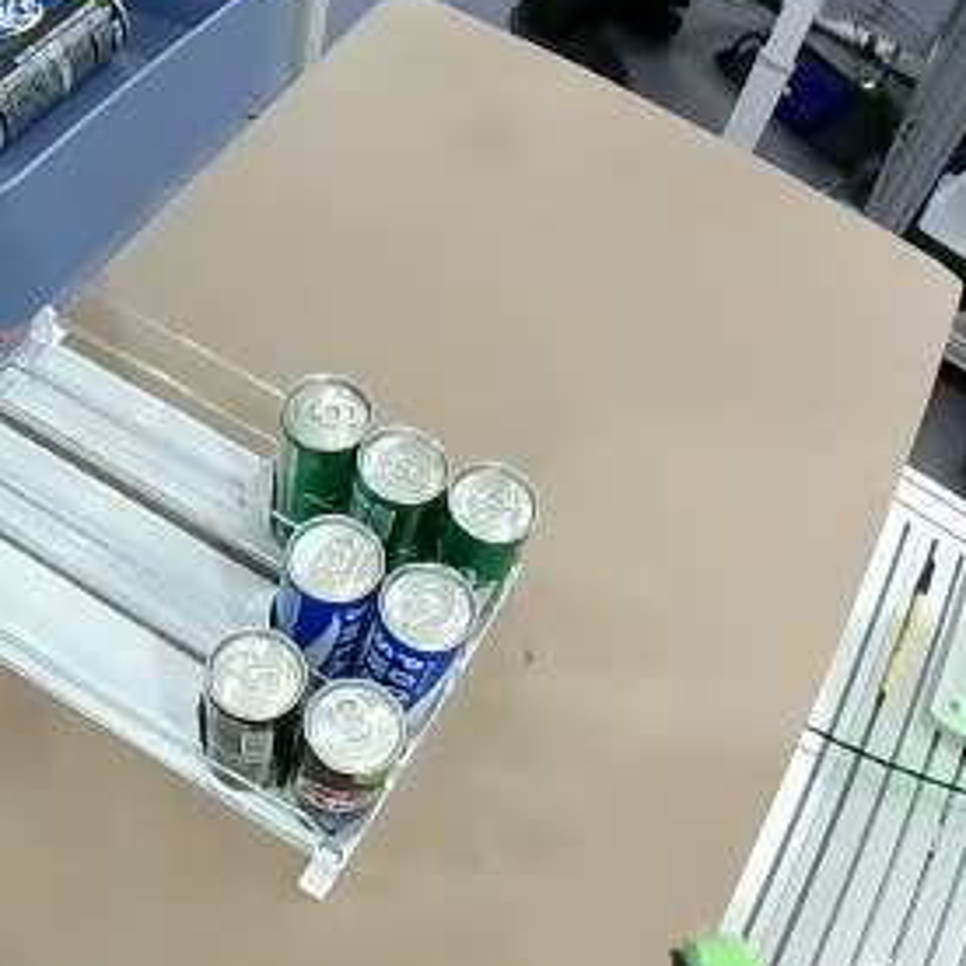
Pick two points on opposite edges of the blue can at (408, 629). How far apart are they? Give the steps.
True size ≈ 4.5 cm
Edge pixels: (377, 613), (455, 653)
Apparent size = √((455 − 377)² + (653 − 613)²) = 88 px
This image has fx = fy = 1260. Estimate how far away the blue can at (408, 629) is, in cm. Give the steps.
Distance from the camera = focal length × true size / apparent size = 1260 × 4.5 / 88 = 64.4 cm
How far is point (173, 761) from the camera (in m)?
0.727
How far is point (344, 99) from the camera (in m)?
1.027
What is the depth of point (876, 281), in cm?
101.2
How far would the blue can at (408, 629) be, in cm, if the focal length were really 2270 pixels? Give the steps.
Distance from the camera = focal length × true size / apparent size = 2270 × 4.5 / 88 = 116.1 cm
